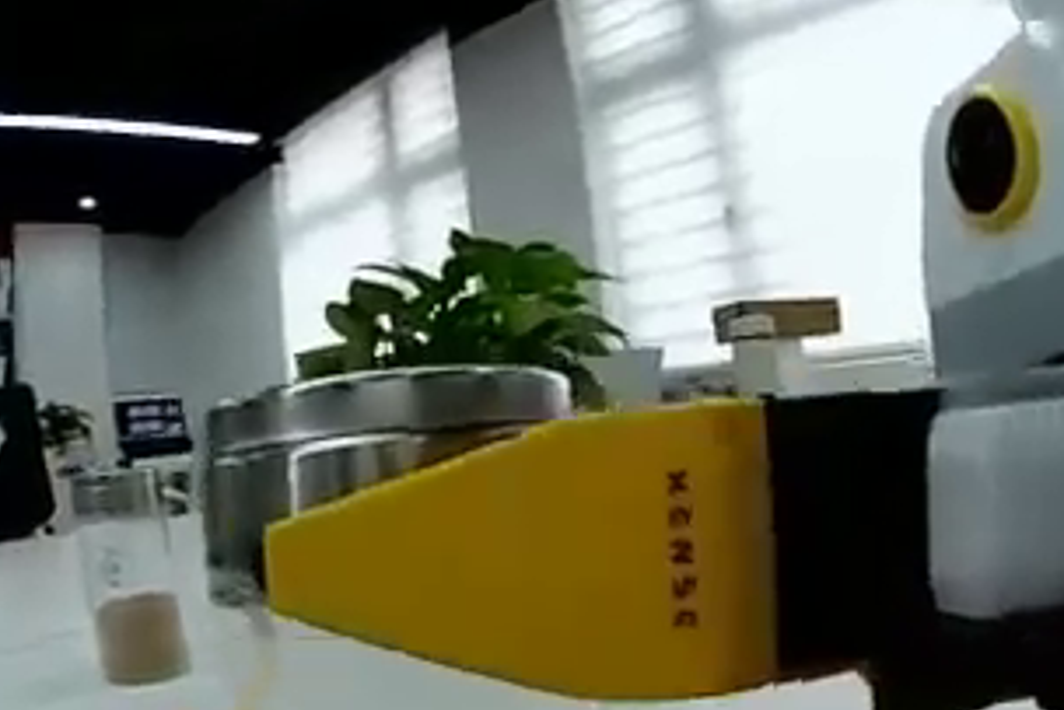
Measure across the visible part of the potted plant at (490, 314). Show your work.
Physical size ~ 35.7 cm
Opposite edges: (343, 300), (615, 327)
Size in pixels = sqrt((615 - 343)**2 + (327 - 300)**2) = 273 px
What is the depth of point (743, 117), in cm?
223.3
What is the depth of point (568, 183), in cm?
279.7
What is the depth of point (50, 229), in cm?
488.3
